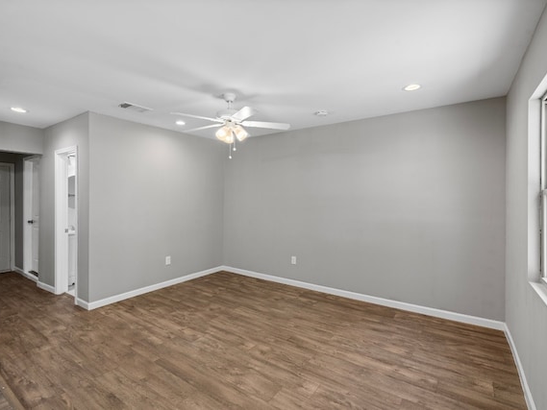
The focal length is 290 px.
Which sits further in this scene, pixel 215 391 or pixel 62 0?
pixel 215 391

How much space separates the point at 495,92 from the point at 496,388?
2.72 meters

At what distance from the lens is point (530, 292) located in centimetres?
202

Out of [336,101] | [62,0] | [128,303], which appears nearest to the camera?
[62,0]

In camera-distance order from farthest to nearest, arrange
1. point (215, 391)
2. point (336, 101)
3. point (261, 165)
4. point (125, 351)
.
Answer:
point (261, 165) > point (336, 101) > point (125, 351) > point (215, 391)

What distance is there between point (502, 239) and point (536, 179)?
131cm

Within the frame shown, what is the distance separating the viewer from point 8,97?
10.1 ft

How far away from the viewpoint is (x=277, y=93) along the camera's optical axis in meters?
3.02

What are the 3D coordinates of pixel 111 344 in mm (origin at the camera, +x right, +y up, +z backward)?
(-1592, -1365, -2791)

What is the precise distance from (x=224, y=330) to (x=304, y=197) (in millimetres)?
2323

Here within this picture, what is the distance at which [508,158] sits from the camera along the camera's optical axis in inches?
115

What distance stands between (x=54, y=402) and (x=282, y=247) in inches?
132

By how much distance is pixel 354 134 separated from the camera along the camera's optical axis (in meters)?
4.06

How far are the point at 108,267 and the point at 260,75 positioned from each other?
3.15 m

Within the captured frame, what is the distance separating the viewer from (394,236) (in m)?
3.75

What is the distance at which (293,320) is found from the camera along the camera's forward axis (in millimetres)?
3380

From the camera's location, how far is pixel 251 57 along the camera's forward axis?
2.25 metres

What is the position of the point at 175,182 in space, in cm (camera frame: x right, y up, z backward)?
(-161, 36, -468)

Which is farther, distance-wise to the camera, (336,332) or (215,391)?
(336,332)

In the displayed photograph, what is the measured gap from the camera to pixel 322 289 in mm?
4360

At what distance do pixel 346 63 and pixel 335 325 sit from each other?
8.80ft

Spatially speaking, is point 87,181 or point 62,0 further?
point 87,181

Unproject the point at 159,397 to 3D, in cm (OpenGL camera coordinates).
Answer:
(-83, -139, -206)
